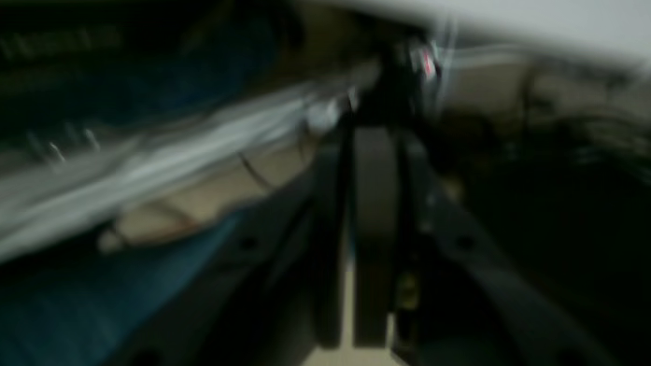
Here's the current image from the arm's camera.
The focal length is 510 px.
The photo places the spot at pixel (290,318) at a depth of 8.7 centimeters.
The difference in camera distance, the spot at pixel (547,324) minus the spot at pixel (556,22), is -9.4 centimeters.
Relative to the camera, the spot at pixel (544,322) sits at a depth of 6.4 centimeters.
